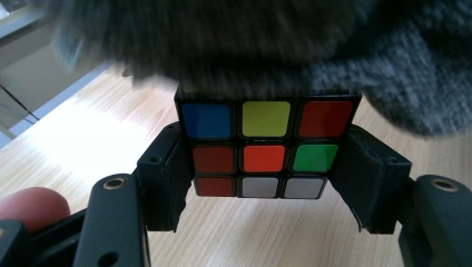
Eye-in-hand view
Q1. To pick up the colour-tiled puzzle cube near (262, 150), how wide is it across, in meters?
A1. ~0.058 meters

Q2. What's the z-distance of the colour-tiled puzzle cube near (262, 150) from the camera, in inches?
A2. ~3.7 inches

